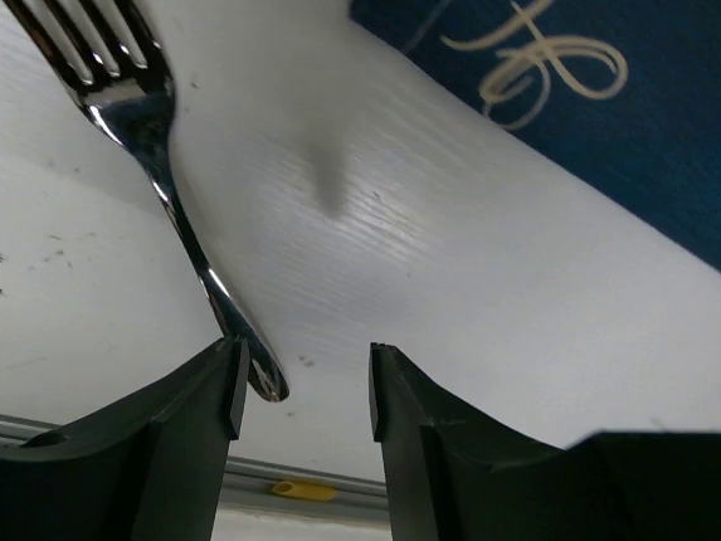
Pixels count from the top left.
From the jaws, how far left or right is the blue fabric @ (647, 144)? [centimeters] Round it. Right 11 centimeters
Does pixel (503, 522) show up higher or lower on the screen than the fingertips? Lower
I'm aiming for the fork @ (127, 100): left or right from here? Left
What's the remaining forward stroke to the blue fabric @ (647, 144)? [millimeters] Approx. 53 millimeters
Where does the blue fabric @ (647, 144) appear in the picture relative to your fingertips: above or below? Above
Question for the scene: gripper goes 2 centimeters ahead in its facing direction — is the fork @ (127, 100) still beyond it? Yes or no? Yes
